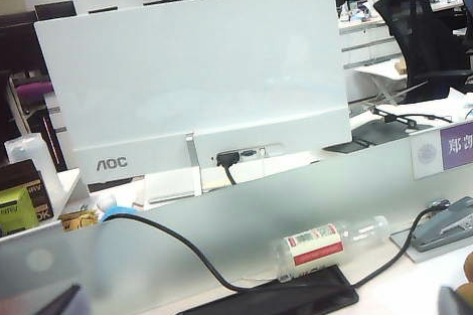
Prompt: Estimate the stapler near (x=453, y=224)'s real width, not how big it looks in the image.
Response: 5.2 cm, roughly.

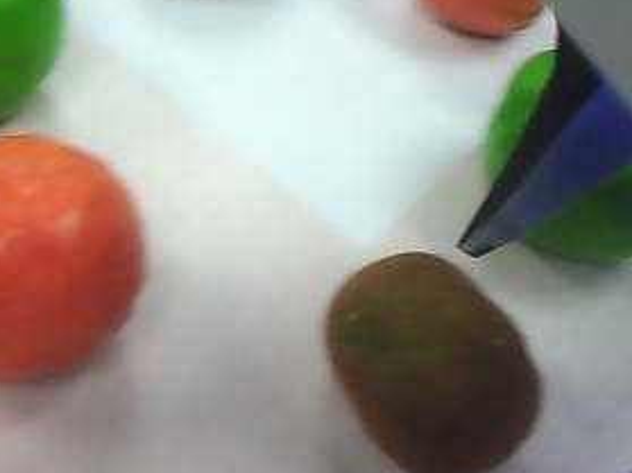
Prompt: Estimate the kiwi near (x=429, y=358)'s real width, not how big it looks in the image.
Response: 5.5 cm, roughly.

